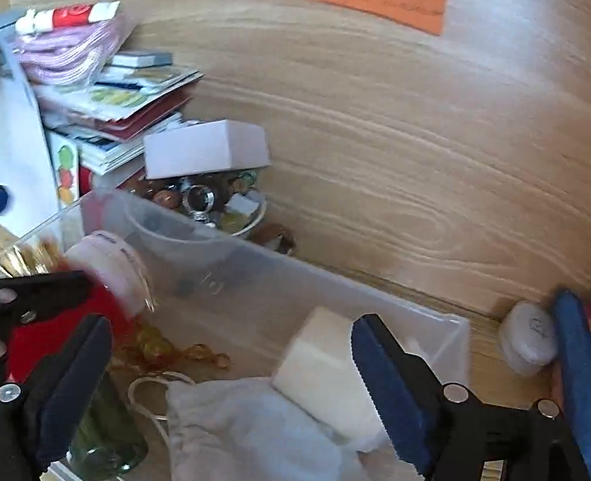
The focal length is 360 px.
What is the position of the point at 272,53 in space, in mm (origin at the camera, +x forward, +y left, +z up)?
(249, 13, 142)

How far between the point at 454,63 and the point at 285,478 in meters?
0.27

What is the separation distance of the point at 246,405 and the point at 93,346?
0.321 feet

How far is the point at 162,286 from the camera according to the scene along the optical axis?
0.26 meters

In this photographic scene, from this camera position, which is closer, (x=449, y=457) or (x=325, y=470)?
(x=449, y=457)

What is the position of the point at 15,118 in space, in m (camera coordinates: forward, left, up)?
(0.187, 0.195, 0.087)

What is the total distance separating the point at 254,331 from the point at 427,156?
0.18 m

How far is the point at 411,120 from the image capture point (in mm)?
248

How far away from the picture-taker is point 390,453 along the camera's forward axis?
7.24 inches

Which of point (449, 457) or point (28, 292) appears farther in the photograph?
point (28, 292)

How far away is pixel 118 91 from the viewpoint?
212 mm

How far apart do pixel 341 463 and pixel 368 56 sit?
25.3 cm

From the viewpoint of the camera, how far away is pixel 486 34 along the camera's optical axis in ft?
0.64

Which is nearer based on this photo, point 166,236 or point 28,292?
point 28,292

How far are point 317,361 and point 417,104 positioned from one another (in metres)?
0.19

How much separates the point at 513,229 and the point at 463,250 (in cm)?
4.9

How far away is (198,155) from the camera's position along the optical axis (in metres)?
0.23

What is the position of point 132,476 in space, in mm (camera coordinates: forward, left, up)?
(145, 79, -127)

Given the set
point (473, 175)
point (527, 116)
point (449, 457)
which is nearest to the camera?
point (449, 457)

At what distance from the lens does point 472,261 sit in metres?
0.29

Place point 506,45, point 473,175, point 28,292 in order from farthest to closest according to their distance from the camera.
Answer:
1. point 473,175
2. point 506,45
3. point 28,292

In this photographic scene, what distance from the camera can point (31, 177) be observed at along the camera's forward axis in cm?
21.7

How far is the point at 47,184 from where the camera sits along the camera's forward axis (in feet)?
0.71
